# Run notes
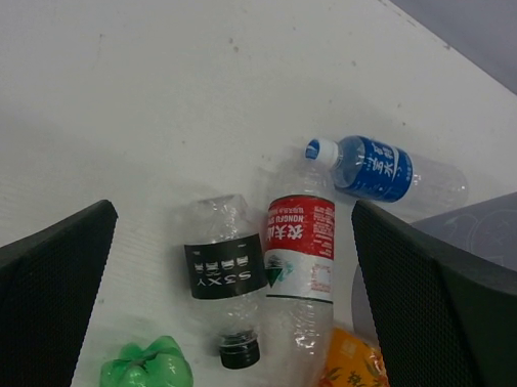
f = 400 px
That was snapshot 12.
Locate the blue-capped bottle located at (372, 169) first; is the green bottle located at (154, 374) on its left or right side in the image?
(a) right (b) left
b
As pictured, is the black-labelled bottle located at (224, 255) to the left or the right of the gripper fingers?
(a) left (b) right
a
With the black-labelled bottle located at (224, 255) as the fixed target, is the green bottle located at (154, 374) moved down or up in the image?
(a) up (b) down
a
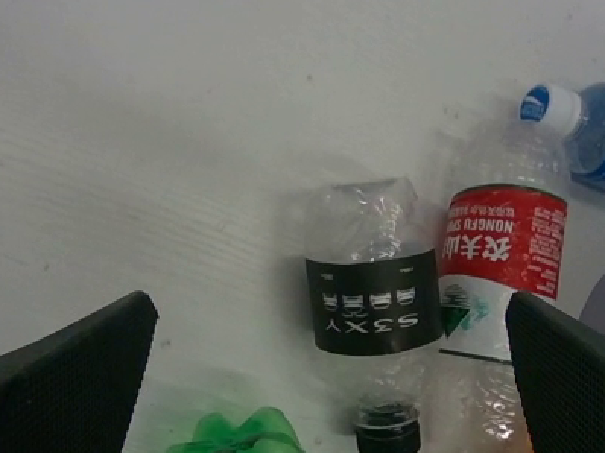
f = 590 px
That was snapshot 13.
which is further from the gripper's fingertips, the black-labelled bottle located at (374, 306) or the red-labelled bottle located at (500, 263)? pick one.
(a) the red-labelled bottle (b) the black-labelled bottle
a
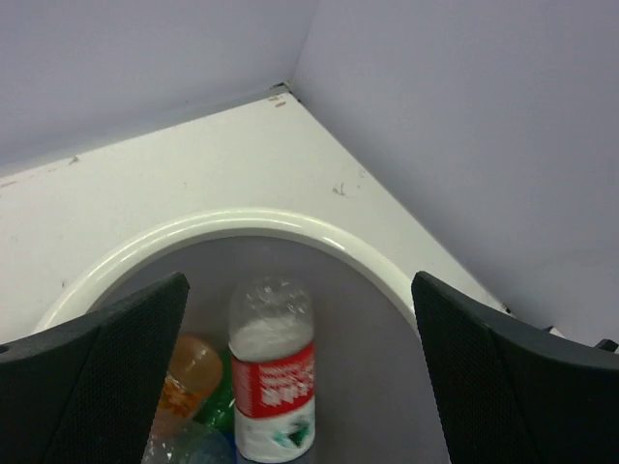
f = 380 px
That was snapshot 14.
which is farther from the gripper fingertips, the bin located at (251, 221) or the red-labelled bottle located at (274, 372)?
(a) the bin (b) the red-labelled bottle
b
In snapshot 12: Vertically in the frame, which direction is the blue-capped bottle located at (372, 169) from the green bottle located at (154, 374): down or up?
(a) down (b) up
b
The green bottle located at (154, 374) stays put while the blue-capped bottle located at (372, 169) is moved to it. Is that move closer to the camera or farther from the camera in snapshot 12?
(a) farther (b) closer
b
